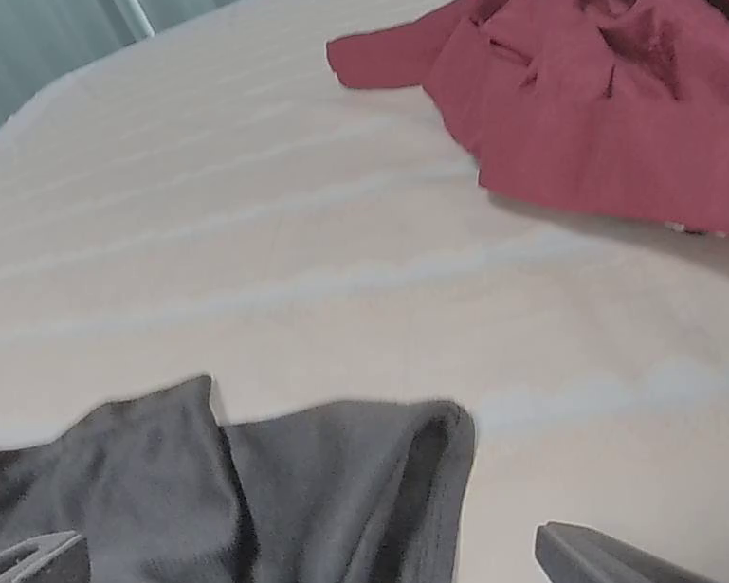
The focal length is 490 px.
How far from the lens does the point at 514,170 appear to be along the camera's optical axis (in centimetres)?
21.2

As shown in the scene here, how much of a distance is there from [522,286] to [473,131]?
99mm

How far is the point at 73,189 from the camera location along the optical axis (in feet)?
1.490

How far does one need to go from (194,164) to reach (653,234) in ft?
1.102

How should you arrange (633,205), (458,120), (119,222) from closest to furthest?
(633,205) → (458,120) → (119,222)

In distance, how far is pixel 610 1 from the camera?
0.891 feet

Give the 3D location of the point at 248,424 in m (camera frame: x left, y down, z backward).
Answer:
(0.044, 0.051, -0.182)

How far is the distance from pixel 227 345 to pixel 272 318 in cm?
2.5

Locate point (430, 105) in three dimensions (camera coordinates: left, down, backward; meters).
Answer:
(-0.048, -0.129, -0.332)

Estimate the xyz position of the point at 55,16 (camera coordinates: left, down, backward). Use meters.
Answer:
(1.039, -0.962, -1.346)

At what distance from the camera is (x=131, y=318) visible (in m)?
0.263

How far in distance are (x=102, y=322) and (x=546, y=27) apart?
295mm

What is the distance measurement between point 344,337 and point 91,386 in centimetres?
14.0

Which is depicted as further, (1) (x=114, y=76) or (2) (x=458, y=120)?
(1) (x=114, y=76)

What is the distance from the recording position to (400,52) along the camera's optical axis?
34.6cm

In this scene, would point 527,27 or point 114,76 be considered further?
point 114,76

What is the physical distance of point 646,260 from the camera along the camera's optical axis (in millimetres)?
191

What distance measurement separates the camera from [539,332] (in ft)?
0.606

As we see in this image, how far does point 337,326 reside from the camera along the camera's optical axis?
215mm

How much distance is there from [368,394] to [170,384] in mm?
98

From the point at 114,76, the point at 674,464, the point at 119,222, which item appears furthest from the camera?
the point at 114,76

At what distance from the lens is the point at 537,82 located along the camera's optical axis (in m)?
0.215

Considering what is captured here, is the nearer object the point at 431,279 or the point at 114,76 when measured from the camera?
the point at 431,279
